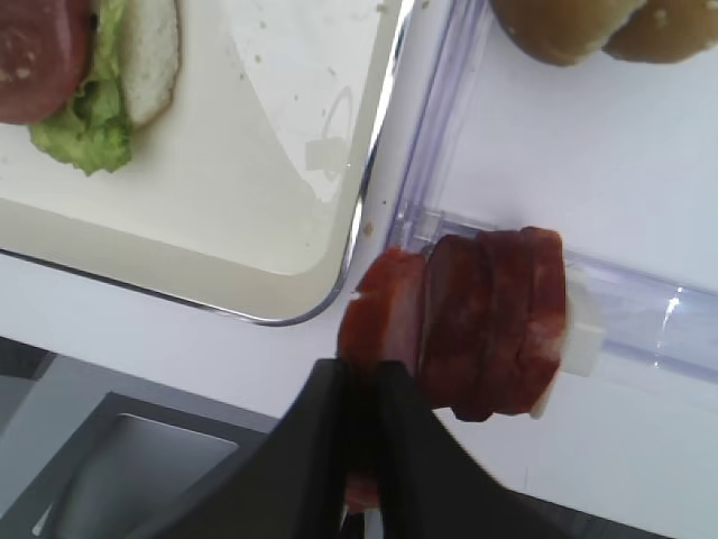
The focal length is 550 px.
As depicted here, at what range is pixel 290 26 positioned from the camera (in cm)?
18.7

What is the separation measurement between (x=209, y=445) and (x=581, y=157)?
0.39 metres

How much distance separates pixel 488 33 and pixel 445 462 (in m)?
0.15

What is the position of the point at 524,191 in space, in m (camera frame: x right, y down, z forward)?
(0.059, -0.022, 0.199)

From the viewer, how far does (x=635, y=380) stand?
21.9 centimetres

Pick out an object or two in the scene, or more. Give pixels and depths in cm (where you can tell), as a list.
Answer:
- tray [224, 270]: 21.9 cm
- meat patty [386, 320]

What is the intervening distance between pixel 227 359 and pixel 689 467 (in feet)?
0.66

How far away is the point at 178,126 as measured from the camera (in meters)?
0.20

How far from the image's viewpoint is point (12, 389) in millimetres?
470

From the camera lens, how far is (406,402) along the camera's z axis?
0.318 ft

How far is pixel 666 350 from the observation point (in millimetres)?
213

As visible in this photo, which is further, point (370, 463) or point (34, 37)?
point (34, 37)

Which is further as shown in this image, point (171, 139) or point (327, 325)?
point (327, 325)

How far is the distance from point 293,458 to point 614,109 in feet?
0.53

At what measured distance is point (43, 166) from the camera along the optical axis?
8.61 inches

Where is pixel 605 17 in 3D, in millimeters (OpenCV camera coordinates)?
(48, -47, 110)

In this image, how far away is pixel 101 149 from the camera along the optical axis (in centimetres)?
18.9

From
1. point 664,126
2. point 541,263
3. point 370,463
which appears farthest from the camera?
point 664,126
